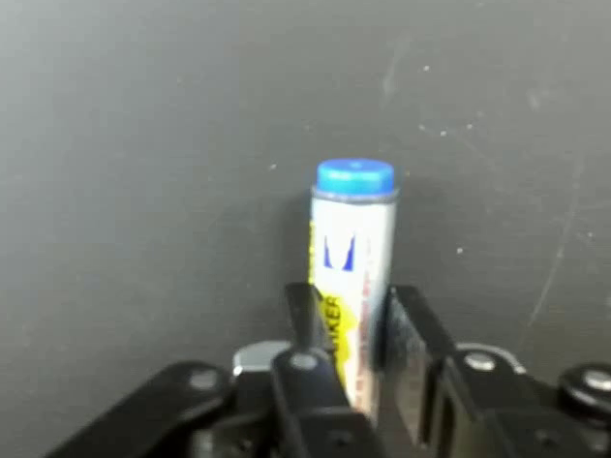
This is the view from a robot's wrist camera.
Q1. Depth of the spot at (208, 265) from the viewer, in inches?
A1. Close to 7.7in.

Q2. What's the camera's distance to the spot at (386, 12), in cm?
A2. The depth is 18.8cm.

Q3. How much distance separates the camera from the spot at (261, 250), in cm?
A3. Roughly 19.5cm from the viewpoint.

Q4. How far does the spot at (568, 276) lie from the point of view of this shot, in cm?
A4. I'd estimate 20.3cm.

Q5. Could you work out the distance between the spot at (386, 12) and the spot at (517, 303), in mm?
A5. My estimate is 86mm.

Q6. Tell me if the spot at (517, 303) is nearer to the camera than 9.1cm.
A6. no

